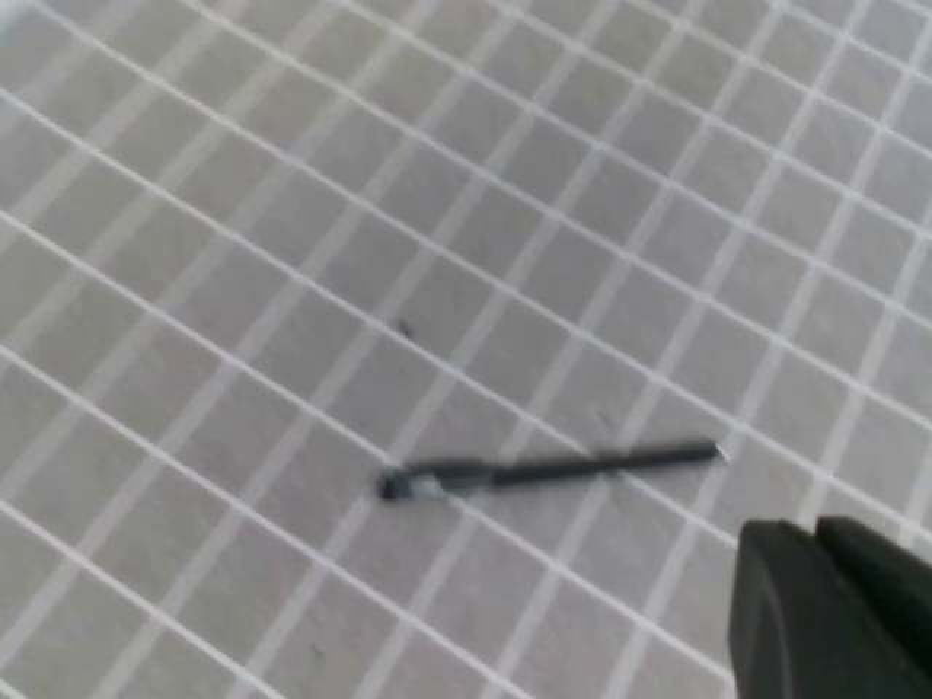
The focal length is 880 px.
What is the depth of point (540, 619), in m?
0.33
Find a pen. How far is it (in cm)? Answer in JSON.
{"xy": [561, 469], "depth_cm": 35.4}
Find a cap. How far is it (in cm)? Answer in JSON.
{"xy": [455, 474], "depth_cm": 35.0}
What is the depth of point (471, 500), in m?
0.35
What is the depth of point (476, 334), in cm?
38.1
